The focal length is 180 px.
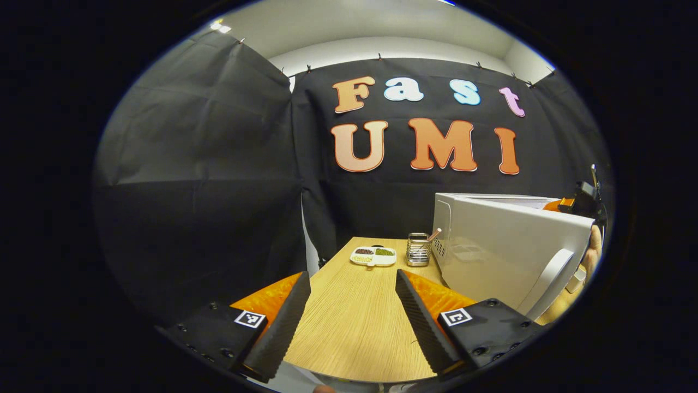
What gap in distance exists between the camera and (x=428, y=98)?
30.94 inches

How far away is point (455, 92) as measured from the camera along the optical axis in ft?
2.378

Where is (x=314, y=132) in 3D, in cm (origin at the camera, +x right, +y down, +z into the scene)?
(-21.5, -48.7, 103.8)

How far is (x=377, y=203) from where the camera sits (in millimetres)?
938

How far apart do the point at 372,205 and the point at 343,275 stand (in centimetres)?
55.3

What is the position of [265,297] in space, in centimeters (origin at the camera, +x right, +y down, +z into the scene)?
(-5.6, 7.6, 9.1)

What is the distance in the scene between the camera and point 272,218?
78.1 centimetres

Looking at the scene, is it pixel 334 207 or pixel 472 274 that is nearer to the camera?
pixel 472 274

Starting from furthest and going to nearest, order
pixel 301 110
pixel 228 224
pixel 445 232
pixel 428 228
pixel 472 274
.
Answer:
pixel 301 110 → pixel 428 228 → pixel 228 224 → pixel 445 232 → pixel 472 274

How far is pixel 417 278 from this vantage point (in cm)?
12.0

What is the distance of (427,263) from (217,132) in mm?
958

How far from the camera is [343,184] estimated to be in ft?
3.224

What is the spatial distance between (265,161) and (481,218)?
0.866m

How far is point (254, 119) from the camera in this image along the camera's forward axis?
27.39 inches

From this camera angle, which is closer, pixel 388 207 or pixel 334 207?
pixel 388 207

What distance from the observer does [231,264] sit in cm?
53.8

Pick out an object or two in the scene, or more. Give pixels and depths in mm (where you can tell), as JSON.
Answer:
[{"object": "pale wooden bench", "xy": [349, 338]}, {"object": "square wire-metal holder", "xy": [418, 249]}, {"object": "white microwave oven", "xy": [490, 240], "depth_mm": 215}]

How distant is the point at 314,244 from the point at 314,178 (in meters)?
0.493
